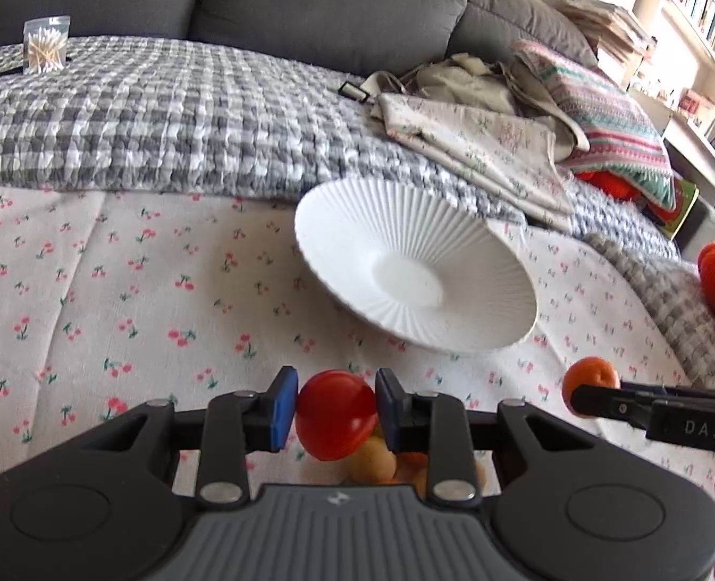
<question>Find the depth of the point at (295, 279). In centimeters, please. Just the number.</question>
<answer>30</answer>
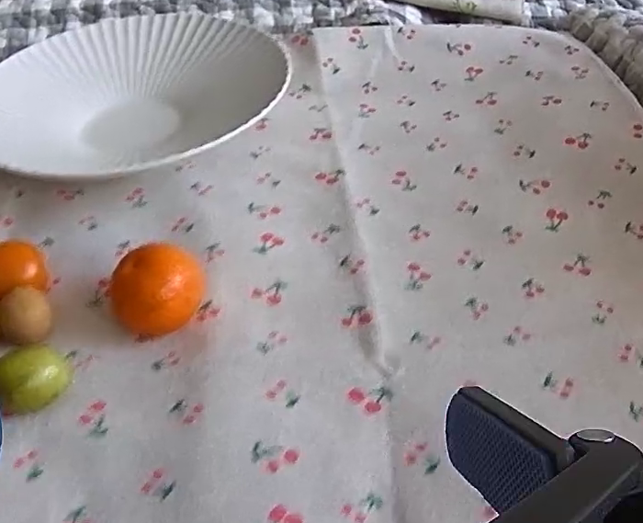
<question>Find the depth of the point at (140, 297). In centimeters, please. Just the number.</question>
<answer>29</answer>
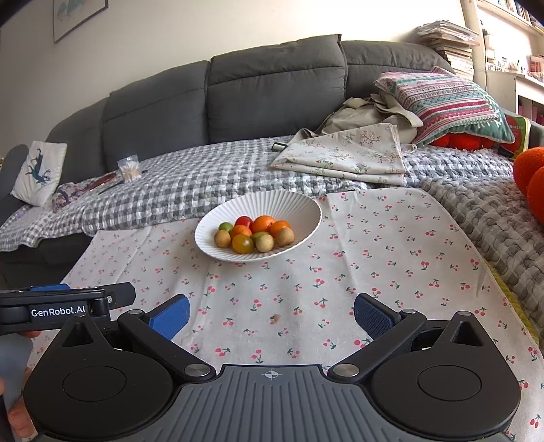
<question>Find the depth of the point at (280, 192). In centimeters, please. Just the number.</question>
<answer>50</answer>
